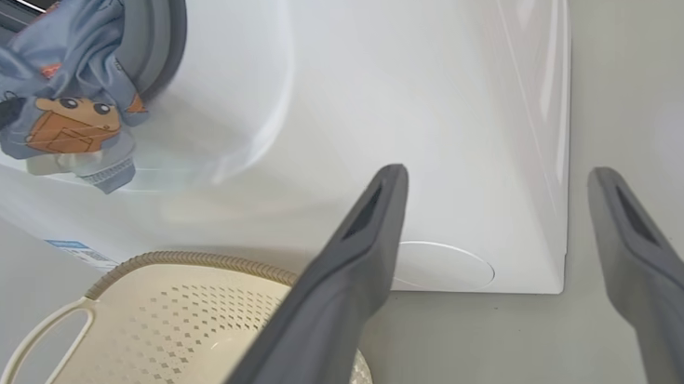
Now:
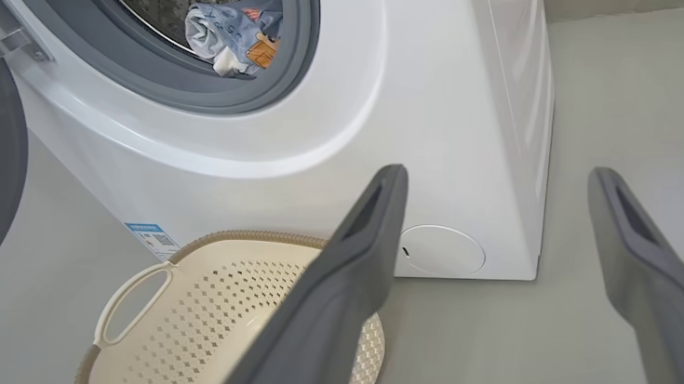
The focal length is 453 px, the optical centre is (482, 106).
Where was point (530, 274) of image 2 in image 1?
[556, 286]
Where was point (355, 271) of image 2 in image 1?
on the gripper
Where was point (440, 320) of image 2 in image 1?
[443, 345]
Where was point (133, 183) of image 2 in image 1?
[27, 198]
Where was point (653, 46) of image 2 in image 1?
out of view
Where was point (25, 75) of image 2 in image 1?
out of view
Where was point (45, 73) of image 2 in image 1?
out of view
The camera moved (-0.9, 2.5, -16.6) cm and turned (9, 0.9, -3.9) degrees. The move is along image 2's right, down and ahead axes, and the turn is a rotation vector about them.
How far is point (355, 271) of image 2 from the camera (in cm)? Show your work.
In image 1: it moves with the camera, so can't triangulate
Depth by eye ≈ 7.0 cm
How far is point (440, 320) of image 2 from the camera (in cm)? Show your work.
In image 1: (443, 345)
Lens distortion: small
With the camera's turn undone = (443, 345) rotated by (-9, -0.9, 3.9) degrees = (411, 442)
Disparity in y = 442 − 320 = 122 px
Pixels from centre = 442 − 106 = 336 px
Depth = (focal length × move down − pixels from centre × move ahead) / disparity = (453 × 2.5 − 336 × (-16.6)) / 122 = (1132.5 − (-5577.6)) / 122 = 6710.1 / 122 = 55.0 cm
